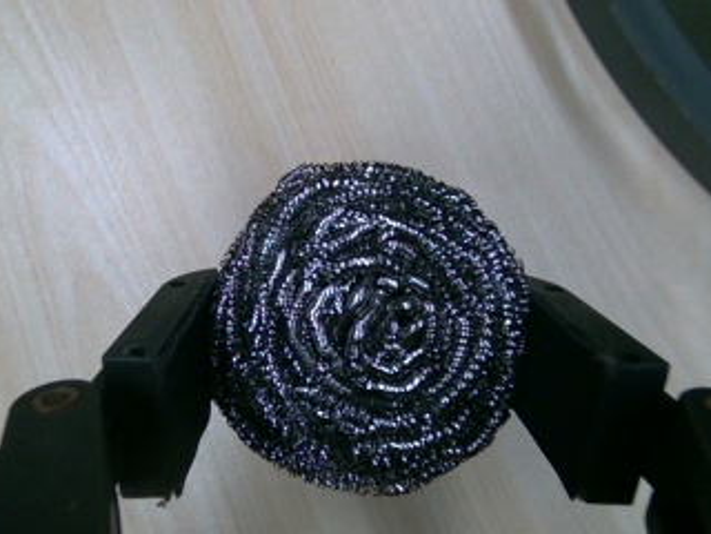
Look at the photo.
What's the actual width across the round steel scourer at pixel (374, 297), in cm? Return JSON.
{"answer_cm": 5.2}
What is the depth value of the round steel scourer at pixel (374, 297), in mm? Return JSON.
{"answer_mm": 78}
